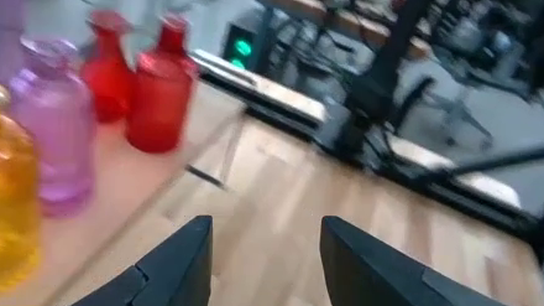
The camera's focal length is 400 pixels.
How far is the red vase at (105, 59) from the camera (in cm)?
38.2
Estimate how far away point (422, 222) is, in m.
0.673
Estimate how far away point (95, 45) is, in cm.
38.0
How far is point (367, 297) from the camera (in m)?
0.078
